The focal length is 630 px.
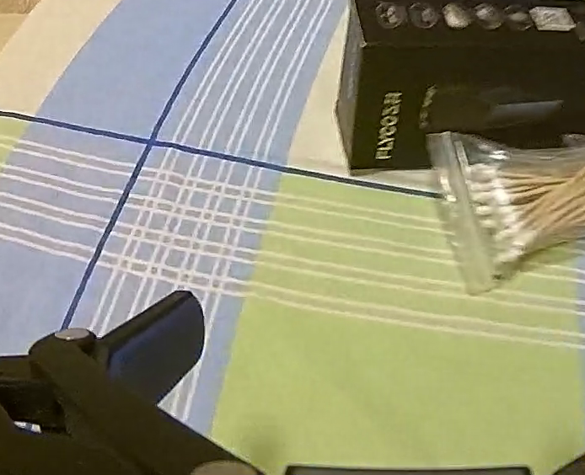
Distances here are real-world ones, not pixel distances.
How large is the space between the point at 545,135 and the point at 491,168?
0.039 metres

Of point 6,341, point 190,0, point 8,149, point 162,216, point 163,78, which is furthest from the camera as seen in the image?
point 190,0

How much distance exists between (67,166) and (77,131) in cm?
2.4

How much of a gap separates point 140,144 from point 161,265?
76 mm

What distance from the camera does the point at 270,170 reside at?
0.310 meters

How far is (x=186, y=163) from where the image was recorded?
12.28 inches

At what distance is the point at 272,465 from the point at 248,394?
1.21 inches

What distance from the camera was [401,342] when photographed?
256 mm

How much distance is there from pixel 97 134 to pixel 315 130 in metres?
0.117

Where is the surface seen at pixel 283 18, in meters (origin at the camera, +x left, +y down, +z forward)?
(0.008, -0.137, 0.379)

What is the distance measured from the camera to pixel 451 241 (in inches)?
11.20

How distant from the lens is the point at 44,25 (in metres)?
0.376

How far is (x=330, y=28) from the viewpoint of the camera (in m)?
0.374

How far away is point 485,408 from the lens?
0.237m

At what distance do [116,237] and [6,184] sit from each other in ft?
0.241

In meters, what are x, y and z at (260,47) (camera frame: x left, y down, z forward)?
(0.021, -0.112, 0.363)

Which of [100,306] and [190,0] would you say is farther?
[190,0]

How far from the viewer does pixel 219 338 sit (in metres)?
0.258

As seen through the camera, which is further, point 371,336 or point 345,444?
point 371,336

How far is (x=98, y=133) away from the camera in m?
0.323

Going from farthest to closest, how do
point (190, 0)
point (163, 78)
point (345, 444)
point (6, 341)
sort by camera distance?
point (190, 0)
point (163, 78)
point (6, 341)
point (345, 444)

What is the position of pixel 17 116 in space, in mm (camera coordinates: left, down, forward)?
(159, -62, 330)

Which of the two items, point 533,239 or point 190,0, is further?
point 190,0
